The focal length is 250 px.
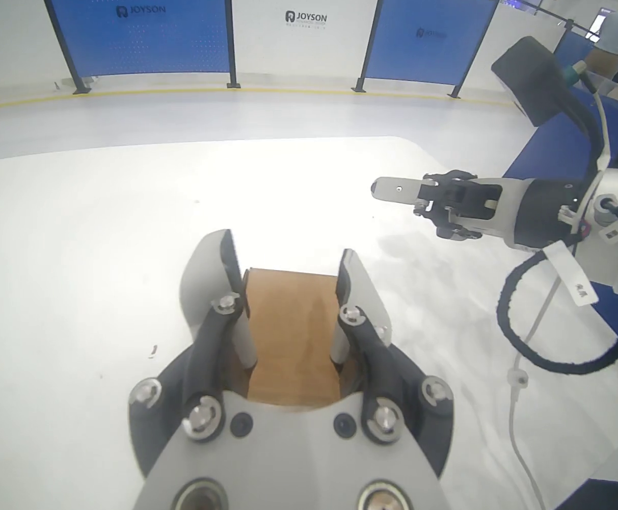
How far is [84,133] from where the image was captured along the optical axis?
5.525 feet

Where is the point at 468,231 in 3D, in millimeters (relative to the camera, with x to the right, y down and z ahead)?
(152, -22, 237)

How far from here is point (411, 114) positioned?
2.563 m

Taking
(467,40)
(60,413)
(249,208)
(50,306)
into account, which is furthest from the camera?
(467,40)

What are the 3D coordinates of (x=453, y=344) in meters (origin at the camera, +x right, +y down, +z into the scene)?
(0.146, 0.091, 0.250)

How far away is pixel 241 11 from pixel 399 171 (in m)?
2.614

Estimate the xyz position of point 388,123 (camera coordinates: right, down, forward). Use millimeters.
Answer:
(763, -1261, 2355)

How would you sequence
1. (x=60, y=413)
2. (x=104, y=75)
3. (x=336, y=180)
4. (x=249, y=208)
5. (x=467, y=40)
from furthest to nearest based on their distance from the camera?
1. (x=467, y=40)
2. (x=104, y=75)
3. (x=336, y=180)
4. (x=249, y=208)
5. (x=60, y=413)

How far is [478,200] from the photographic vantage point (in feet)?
0.613

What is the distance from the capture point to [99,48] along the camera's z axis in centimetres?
191.1

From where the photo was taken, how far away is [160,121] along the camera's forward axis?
190.6 cm

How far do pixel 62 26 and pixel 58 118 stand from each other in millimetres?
820

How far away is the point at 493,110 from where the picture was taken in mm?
3098

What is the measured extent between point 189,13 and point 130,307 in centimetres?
281.7

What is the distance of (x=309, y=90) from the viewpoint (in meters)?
2.678

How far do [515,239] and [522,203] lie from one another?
2.7 centimetres

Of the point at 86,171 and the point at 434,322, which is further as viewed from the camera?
the point at 86,171

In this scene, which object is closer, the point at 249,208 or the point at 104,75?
the point at 249,208

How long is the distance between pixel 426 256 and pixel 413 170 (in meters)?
0.225

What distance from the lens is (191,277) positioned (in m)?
0.100

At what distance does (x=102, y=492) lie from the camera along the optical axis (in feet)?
0.452

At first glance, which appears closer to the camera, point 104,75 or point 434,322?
point 434,322

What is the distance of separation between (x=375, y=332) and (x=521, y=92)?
0.211m
